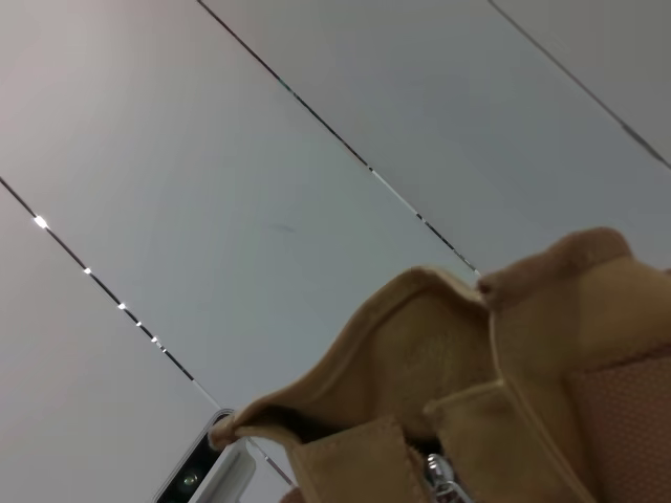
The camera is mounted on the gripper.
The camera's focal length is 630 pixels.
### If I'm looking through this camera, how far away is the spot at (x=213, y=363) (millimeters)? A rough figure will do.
842 mm

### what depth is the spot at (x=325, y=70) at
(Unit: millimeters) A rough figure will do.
908 mm

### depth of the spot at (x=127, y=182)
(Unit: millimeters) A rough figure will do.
903 mm

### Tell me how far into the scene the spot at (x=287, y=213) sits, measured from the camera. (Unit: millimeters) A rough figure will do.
940 mm

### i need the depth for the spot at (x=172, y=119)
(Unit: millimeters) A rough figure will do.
951 mm

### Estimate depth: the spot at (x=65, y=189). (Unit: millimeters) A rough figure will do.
880 mm

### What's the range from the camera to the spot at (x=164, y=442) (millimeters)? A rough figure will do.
795 mm

